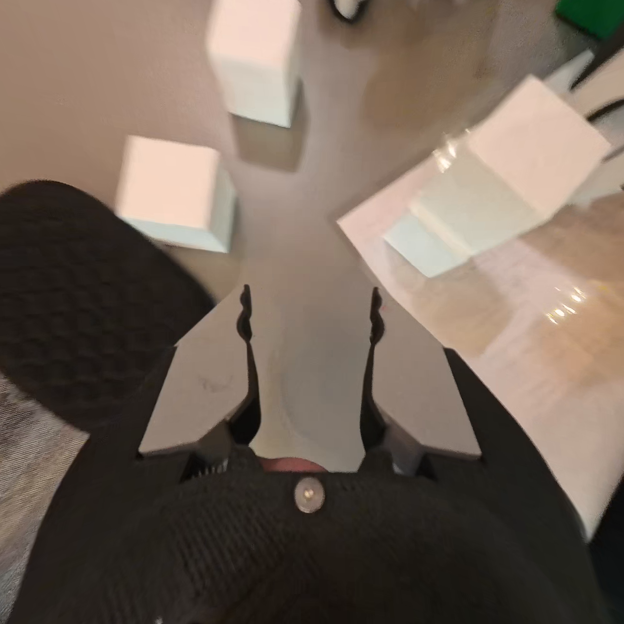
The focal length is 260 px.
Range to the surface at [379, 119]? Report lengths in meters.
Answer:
0.217
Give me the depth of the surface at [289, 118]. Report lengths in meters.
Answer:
0.204
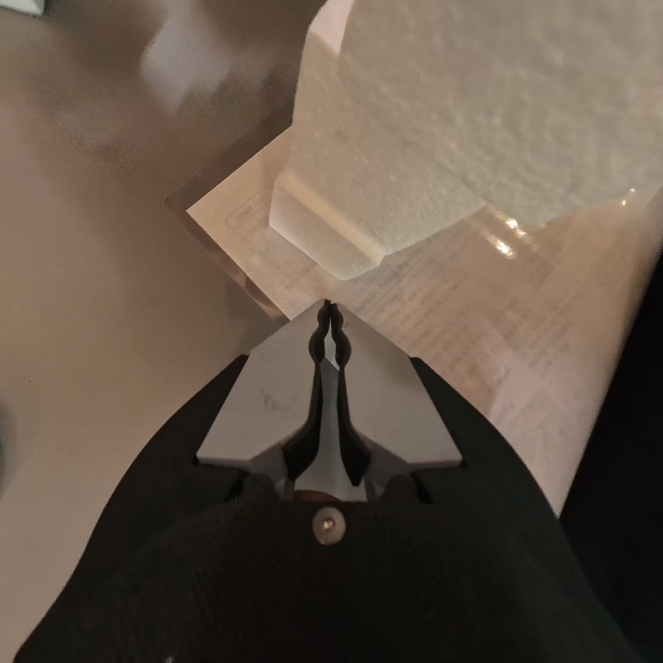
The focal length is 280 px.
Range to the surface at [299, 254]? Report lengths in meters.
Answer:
0.148
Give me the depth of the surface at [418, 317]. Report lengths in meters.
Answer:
0.163
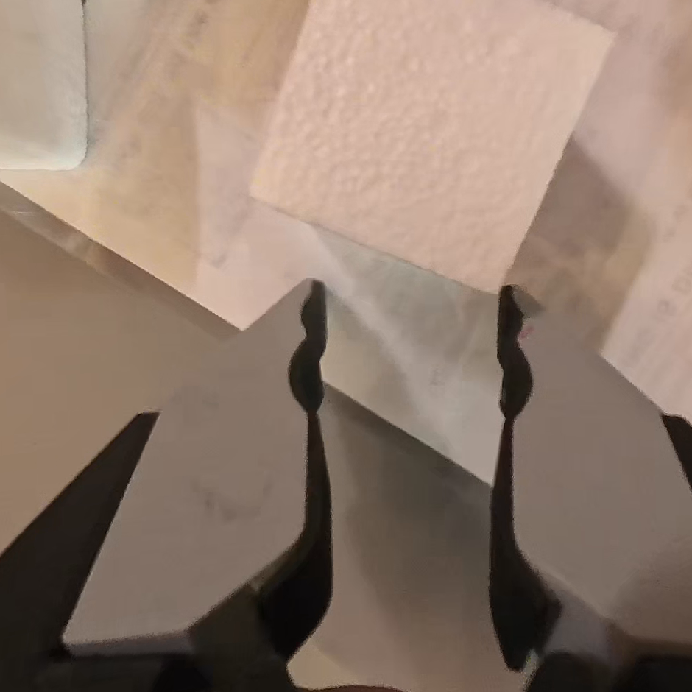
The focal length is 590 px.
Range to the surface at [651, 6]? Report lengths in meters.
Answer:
0.134
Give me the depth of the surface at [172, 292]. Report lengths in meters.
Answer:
0.161
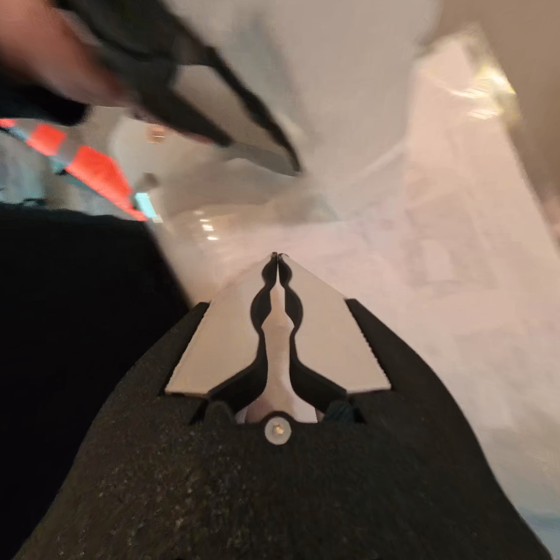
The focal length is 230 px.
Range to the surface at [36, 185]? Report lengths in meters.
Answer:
2.020
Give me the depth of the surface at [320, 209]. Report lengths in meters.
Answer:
0.187
